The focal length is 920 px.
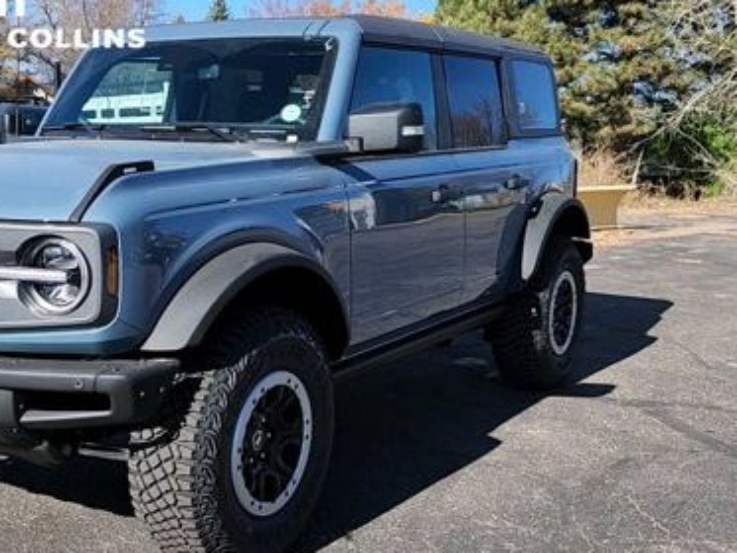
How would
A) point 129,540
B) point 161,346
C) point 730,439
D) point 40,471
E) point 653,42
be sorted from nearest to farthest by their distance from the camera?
point 161,346
point 129,540
point 40,471
point 730,439
point 653,42

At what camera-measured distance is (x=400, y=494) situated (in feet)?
13.1

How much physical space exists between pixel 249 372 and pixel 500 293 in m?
2.54

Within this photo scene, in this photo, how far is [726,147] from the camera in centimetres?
2248

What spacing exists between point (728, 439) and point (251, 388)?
2.95 metres

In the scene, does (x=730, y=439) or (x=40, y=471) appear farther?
(x=730, y=439)

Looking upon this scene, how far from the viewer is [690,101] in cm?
2124

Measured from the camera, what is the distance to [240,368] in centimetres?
301

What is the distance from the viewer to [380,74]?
418 cm

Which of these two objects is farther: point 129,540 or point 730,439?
point 730,439

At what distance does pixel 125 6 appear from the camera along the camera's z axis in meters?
33.8

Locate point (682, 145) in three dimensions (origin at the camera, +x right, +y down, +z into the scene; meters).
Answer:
(7.50, -3.15, 22.87)

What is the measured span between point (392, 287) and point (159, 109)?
52.0 inches

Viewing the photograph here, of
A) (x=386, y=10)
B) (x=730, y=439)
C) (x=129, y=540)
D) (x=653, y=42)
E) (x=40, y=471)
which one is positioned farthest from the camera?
(x=386, y=10)

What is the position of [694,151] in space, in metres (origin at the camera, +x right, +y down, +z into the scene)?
(7.73, -2.99, 22.75)

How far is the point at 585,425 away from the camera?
16.7 ft

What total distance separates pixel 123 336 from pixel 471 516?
5.78 feet

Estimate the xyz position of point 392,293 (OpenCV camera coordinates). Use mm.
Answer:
(102, 75, 4123)

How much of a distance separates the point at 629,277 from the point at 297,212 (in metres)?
7.92

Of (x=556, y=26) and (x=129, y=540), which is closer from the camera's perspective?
(x=129, y=540)

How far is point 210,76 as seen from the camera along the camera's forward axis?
4070 mm

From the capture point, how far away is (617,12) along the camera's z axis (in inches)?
862

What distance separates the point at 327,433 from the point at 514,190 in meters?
2.32
